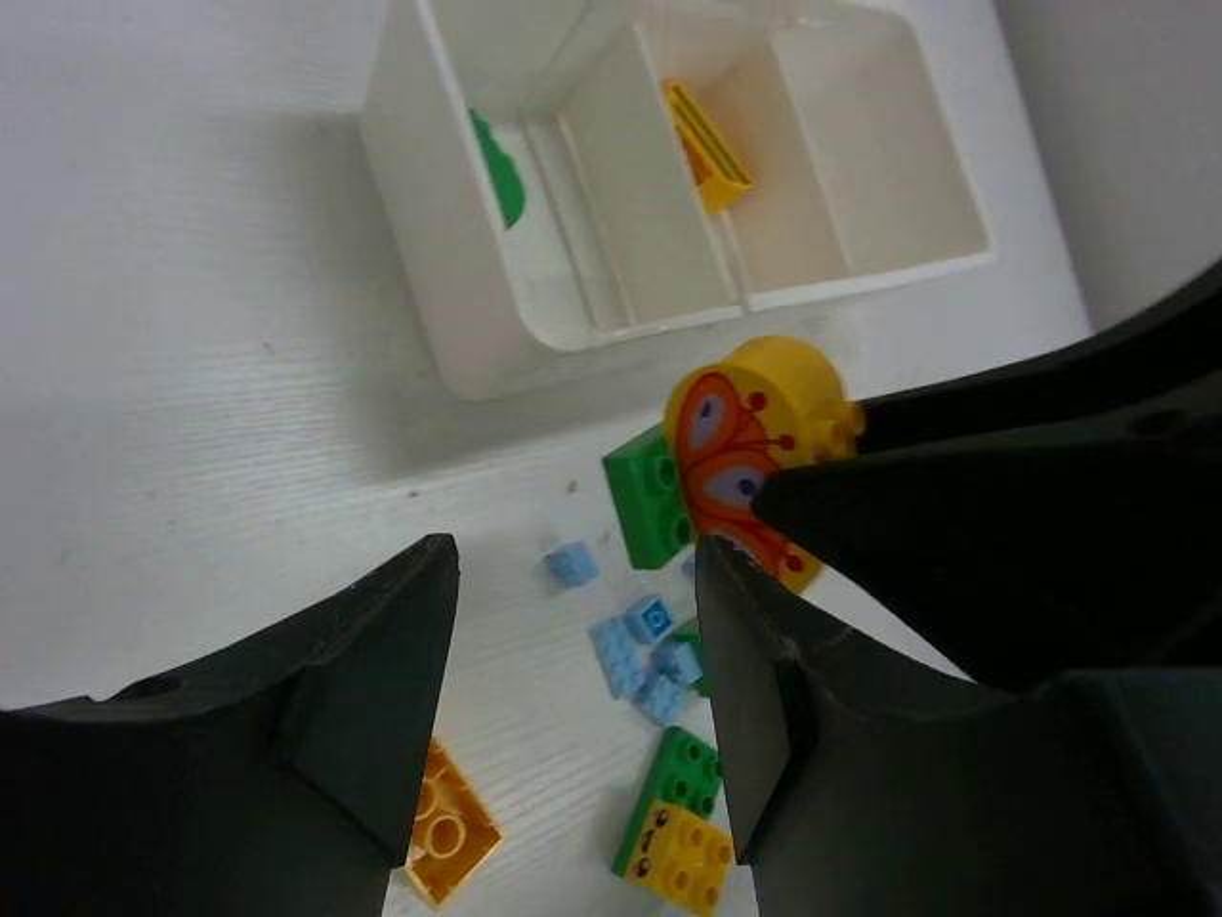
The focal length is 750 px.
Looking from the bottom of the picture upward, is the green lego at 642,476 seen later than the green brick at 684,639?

Yes

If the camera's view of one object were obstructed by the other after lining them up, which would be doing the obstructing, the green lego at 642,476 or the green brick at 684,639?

The green lego

